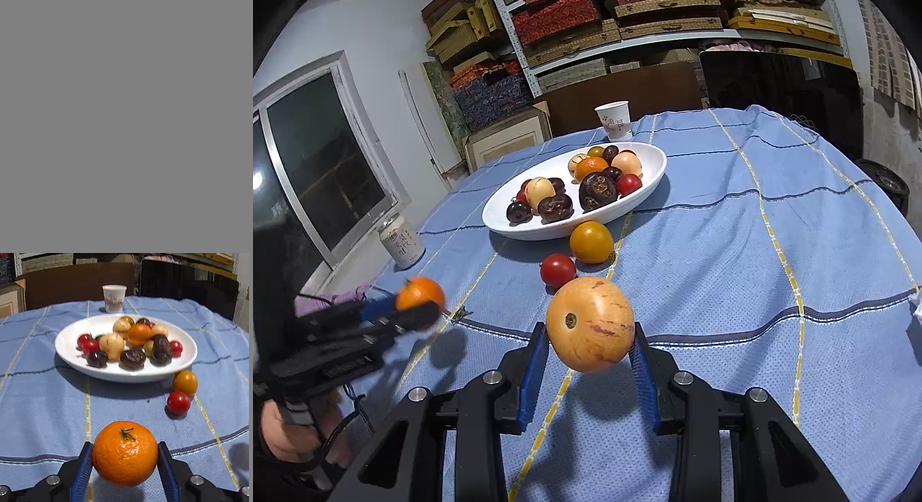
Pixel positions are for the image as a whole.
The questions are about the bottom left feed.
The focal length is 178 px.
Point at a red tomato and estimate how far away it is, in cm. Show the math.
Position in the image: (178, 402)
Endpoints: (173, 413), (184, 393)
Size in the image = sqrt((184 - 173)^2 + (413 - 393)^2) = 23 px
Actual size ≈ 2.9 cm
Distance = focal length * actual size / size in the image = 178 * 2.9 / 23 = 22.4 cm
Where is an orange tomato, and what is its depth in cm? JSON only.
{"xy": [184, 383], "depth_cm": 22.8}
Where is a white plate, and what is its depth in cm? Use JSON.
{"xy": [69, 342], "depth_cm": 30.7}
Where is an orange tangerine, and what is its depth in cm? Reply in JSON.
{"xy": [125, 453], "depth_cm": 9.9}
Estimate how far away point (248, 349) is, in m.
0.38
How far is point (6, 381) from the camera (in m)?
0.26
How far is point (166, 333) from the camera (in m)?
0.33
